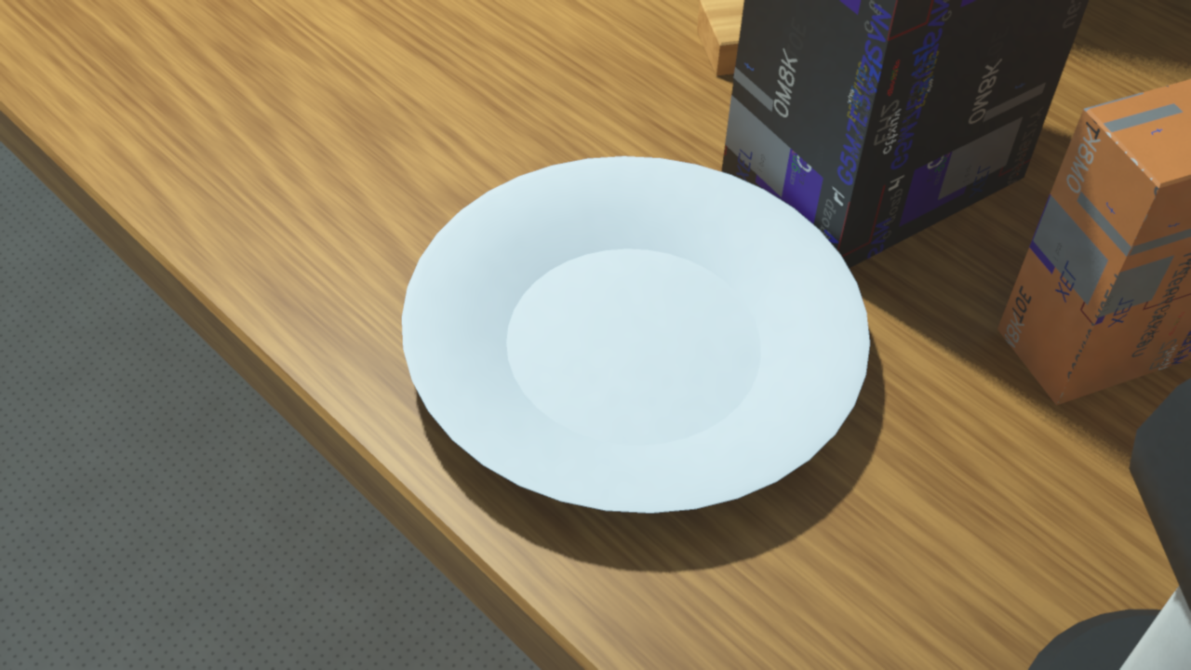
depth of the plate @ x=635, y=334: 0.444 m
the point at x=736, y=104 distance from viewpoint: 0.473 m
sensor-to-point at x=422, y=352 distance: 0.422 m
the point at x=849, y=250 depth from viewpoint: 0.462 m
the point at x=732, y=0 depth: 0.541 m
